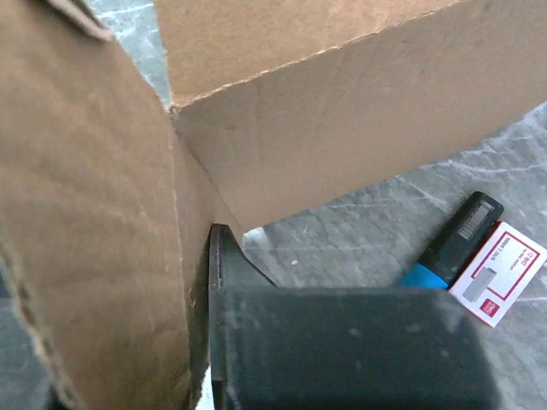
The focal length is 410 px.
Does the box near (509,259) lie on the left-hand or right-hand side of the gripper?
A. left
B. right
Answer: B
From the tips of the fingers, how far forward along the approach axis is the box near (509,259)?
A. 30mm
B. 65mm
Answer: B
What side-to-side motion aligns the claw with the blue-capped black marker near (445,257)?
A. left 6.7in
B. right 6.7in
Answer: B
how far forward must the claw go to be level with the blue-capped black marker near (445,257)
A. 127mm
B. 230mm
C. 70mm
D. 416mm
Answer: C
